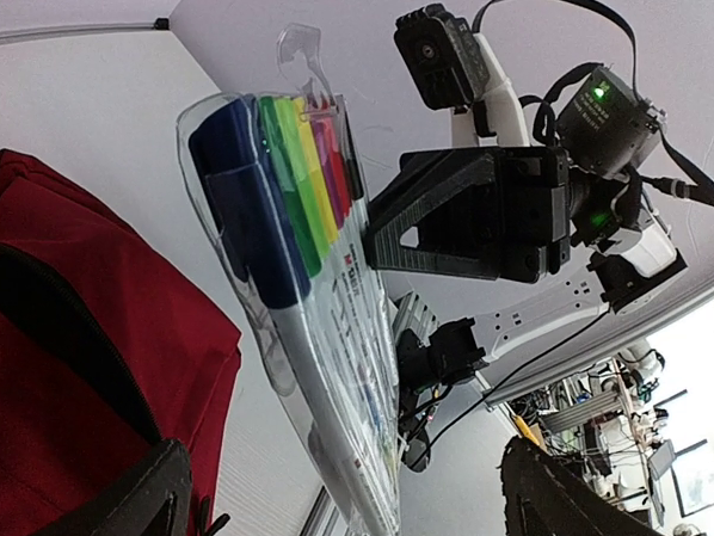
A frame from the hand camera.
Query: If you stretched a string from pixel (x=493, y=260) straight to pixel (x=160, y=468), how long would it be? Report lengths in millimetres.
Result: ~173 millimetres
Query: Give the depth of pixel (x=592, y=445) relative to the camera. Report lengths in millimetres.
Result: ~2767 millimetres
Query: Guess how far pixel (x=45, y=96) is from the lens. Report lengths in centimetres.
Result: ~37.3 centimetres
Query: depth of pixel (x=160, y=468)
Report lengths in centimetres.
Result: ~7.5 centimetres
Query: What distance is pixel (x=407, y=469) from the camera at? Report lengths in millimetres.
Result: ~546 millimetres
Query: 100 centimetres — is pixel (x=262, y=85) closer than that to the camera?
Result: Yes
